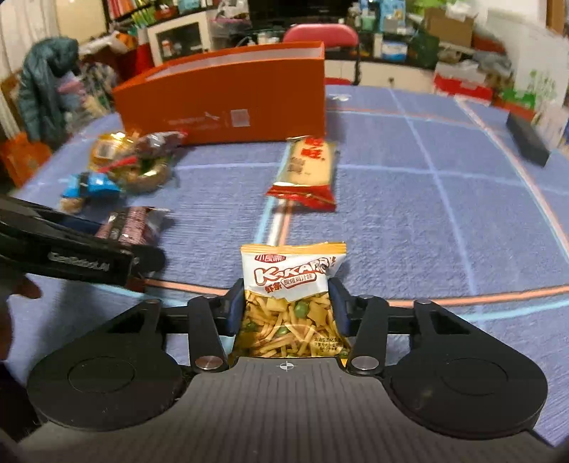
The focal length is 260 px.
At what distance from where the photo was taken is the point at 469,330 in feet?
0.200

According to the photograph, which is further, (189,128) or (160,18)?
(160,18)

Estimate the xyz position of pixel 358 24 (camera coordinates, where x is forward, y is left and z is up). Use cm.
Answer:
(117.0, -38.6, 113.4)

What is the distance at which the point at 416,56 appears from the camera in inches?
45.73

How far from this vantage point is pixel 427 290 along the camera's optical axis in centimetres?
16.5

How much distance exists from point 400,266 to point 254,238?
0.115 m

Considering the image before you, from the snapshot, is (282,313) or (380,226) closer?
(282,313)

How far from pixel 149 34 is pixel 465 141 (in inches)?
79.90

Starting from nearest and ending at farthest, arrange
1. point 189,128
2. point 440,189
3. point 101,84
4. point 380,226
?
point 380,226 < point 440,189 < point 189,128 < point 101,84

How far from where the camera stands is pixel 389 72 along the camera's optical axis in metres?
1.273

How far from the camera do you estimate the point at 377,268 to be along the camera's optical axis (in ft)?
0.598

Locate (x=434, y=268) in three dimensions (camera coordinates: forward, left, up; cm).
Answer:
(17.7, -10.8, -3.4)

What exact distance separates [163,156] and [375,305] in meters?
0.282

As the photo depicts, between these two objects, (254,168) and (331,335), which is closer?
(331,335)

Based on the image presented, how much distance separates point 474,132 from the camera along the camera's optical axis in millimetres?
339

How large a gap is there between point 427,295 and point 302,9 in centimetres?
186.5

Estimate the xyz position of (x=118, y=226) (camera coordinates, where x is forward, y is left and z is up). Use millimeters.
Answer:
(192, 147, -4)

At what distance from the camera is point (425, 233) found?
202 millimetres

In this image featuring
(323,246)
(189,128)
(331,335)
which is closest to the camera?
(331,335)

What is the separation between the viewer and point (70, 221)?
172mm

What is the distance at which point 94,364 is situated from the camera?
45 mm

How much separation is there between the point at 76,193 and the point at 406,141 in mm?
400

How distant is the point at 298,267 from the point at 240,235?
0.288 feet
